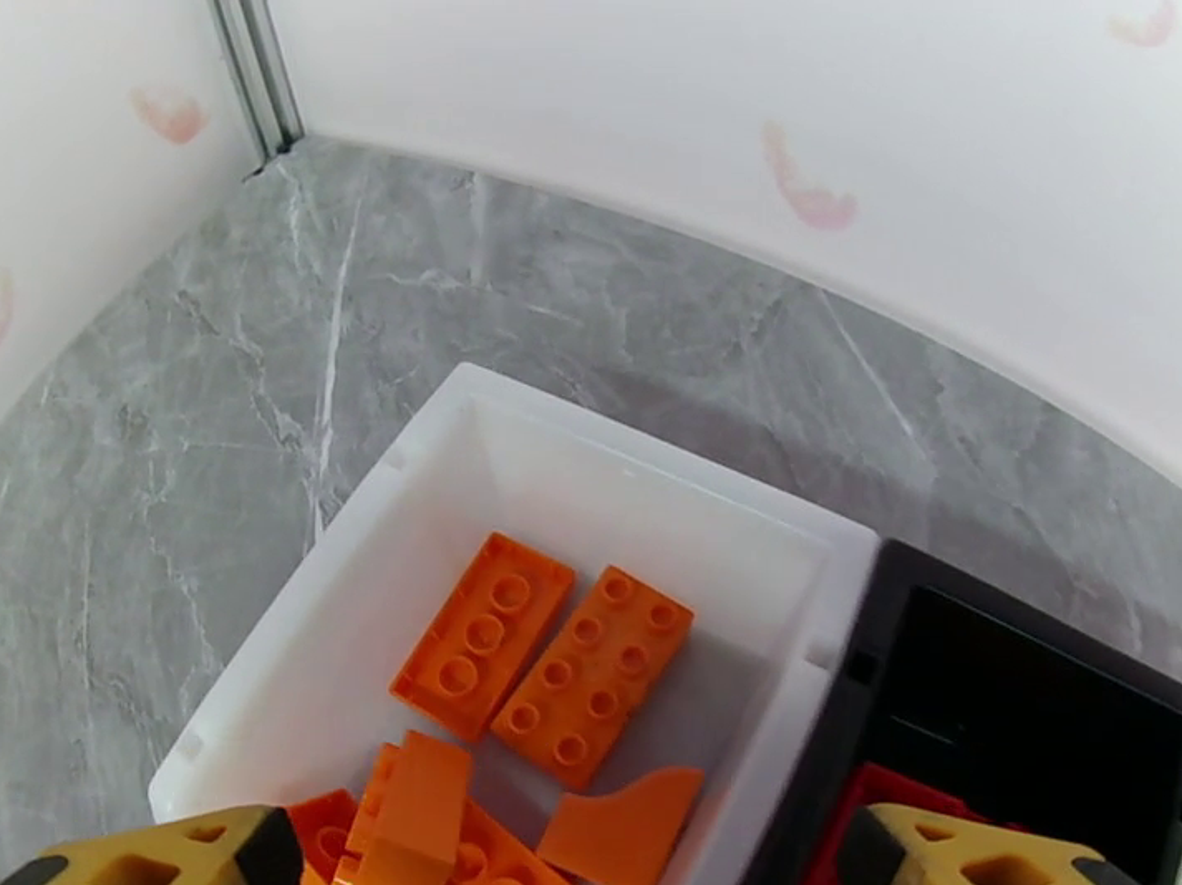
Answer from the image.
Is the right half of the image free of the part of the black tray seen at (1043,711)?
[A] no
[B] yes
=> [A] no
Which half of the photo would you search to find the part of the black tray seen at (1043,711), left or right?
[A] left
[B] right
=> [B] right
